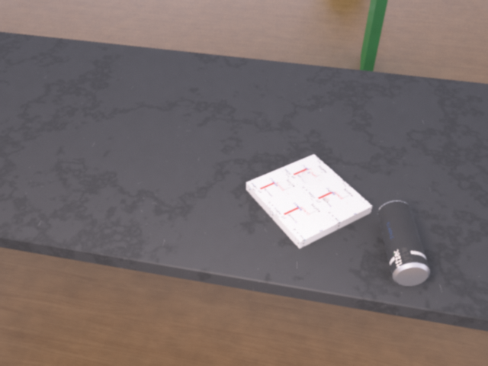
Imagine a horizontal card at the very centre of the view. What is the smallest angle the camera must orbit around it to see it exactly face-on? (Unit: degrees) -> about 47 deg
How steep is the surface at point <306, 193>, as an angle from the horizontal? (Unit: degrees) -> about 0 deg
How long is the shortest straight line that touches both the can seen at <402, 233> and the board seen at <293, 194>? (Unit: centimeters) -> about 2.1 centimeters
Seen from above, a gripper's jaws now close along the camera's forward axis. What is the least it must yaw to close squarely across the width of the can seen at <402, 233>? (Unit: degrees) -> about 89 deg
